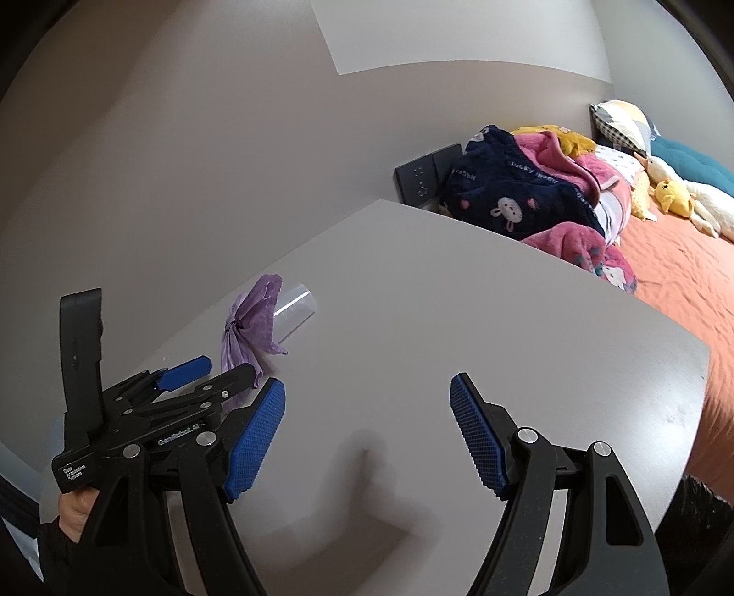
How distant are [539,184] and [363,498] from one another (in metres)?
0.450

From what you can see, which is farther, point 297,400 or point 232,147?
point 232,147

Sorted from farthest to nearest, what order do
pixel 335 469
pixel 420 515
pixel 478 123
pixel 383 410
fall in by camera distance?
1. pixel 478 123
2. pixel 383 410
3. pixel 335 469
4. pixel 420 515

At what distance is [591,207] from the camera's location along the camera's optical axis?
0.295 metres

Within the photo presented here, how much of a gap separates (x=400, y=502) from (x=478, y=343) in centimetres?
12.3

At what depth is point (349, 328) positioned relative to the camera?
0.249m

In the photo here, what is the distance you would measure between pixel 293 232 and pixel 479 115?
0.465 m

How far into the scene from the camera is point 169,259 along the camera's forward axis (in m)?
0.295

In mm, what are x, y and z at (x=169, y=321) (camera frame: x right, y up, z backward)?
(-280, -17, -329)

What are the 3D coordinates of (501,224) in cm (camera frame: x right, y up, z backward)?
(20.4, 12.9, -38.3)

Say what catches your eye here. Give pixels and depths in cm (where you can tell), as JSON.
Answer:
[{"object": "dark wall socket panel", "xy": [425, 177], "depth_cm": 45.7}, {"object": "clear plastic cup", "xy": [296, 307]}, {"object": "orange sheet", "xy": [679, 271]}]

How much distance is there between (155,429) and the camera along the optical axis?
0.108 meters

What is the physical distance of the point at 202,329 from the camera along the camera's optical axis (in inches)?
12.74

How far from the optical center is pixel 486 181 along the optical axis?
0.395 metres

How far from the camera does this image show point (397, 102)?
36.3 cm

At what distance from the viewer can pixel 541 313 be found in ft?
0.640

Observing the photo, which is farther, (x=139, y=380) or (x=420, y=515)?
(x=139, y=380)

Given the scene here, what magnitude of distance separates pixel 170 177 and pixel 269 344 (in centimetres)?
25.1
